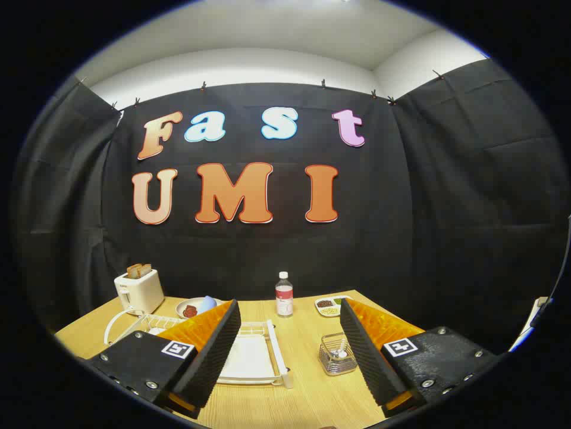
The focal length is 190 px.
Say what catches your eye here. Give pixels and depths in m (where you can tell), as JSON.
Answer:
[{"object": "wire basket", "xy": [336, 356]}, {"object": "white dish rack", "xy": [279, 357], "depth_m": 0.252}, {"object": "plate", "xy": [247, 359], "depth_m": 0.340}]

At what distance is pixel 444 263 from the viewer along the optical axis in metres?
0.635

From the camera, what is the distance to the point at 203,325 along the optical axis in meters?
0.094

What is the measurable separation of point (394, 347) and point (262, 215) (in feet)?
2.664

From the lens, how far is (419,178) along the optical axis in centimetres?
81.6

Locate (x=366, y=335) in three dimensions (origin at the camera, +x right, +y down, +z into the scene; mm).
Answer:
(43, 73, 78)

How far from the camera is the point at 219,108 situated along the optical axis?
85.8 centimetres

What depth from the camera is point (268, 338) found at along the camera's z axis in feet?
1.472

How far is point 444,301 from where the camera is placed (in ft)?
1.913

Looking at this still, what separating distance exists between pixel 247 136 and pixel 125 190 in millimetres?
737

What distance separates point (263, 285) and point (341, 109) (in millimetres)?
1142

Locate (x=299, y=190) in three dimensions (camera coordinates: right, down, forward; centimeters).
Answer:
(6.3, -12.6, 87.5)

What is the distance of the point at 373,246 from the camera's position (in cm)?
88.2

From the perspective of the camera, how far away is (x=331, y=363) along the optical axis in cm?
26.8

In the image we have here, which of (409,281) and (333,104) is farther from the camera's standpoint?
(333,104)

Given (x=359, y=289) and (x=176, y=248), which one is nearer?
(x=176, y=248)

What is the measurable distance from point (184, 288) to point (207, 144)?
81.0cm
